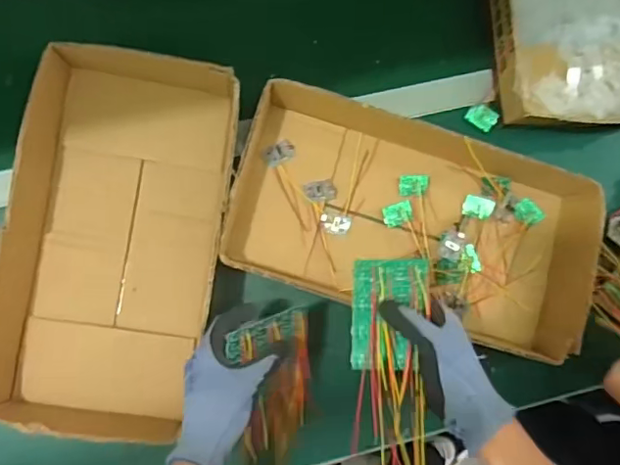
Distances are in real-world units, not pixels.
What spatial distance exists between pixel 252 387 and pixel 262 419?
0.09 m

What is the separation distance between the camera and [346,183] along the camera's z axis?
69.1 cm

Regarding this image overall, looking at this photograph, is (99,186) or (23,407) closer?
(23,407)

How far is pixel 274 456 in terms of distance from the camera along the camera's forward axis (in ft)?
2.09

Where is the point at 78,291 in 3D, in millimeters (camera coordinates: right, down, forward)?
(-292, 75, 701)

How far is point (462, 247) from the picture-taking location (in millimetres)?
673

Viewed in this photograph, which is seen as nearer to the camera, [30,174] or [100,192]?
[30,174]

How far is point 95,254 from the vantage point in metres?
0.72

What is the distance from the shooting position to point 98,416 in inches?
27.94

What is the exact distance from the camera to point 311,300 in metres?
0.67

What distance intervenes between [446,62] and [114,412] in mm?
637

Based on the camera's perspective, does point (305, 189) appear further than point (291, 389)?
Yes

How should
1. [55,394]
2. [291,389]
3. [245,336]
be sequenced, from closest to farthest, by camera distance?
[245,336] → [291,389] → [55,394]

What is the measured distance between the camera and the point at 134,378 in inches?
29.73

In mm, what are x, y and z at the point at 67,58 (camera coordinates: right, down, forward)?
(-268, -192, 622)

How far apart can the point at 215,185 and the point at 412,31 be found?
0.33 meters

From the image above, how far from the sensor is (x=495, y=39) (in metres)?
0.69

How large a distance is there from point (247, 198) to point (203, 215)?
0.06 metres

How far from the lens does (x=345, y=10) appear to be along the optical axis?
2.440 feet

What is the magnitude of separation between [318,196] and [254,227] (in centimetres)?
8.8

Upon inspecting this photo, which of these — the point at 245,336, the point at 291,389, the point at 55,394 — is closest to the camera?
the point at 245,336

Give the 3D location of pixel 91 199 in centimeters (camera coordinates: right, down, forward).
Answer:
(-27.7, -4.2, 70.6)

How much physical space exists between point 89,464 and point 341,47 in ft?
2.10
